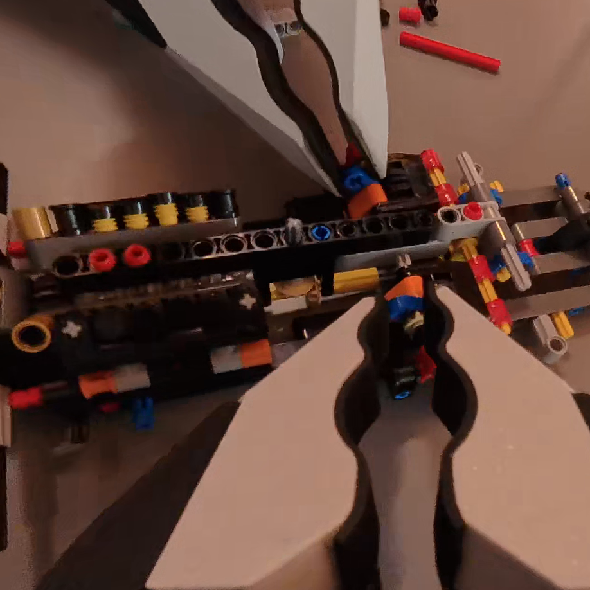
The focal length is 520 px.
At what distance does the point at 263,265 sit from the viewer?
155mm

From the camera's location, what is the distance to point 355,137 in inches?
6.38

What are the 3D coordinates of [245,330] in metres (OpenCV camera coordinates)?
(-0.011, 0.010, 0.143)

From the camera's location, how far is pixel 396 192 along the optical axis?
0.172 metres

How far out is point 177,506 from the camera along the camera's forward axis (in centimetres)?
7.6

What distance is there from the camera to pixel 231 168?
211 millimetres

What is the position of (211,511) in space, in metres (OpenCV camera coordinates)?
(-0.011, 0.031, 0.074)

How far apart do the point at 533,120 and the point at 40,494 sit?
23.2 cm

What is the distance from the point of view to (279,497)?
2.94 inches

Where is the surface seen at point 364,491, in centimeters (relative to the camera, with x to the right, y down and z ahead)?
(1.0, 2.9, 7.3)

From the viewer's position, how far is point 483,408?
0.085 m

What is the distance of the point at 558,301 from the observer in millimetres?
167

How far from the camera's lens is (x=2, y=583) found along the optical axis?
145 millimetres
